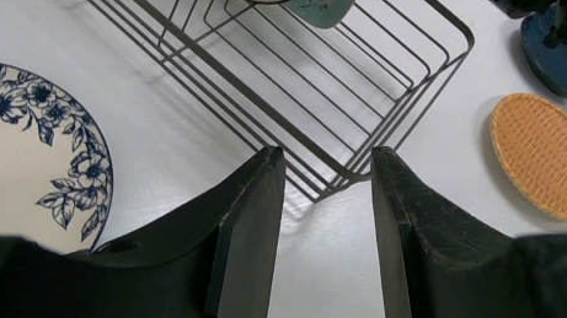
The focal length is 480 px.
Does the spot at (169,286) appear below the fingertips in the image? Yes
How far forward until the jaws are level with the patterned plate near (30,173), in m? 0.107 m
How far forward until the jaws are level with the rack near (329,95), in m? 0.257 m
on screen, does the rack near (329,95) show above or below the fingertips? Above
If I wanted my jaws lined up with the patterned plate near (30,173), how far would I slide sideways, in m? Left by 0.236 m
